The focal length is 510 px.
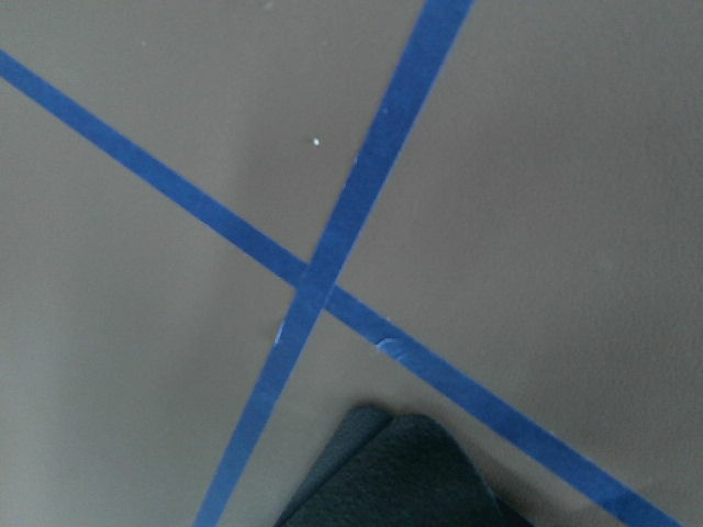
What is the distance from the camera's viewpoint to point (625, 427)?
0.425 ft

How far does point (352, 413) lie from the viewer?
0.557ft

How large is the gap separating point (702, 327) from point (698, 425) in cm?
2.6

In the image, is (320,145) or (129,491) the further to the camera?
(129,491)

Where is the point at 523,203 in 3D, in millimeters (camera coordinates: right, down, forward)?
(42, -14, 123)

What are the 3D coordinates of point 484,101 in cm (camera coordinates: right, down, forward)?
(3.1, -3.8, 11.9)

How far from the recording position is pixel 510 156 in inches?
4.74

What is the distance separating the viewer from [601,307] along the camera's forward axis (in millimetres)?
122

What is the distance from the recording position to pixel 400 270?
0.14m

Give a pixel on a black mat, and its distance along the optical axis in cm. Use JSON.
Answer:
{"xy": [385, 472], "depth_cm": 15.8}

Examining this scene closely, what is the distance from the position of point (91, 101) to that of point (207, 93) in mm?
52

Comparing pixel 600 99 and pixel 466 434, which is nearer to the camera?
pixel 600 99

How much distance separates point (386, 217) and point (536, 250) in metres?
0.04

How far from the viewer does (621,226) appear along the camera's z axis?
0.11 metres

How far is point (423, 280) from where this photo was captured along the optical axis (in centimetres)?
14.1

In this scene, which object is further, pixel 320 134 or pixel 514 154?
pixel 320 134

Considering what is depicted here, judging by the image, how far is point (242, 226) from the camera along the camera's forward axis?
0.16 meters

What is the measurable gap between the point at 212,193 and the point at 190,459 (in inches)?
4.83
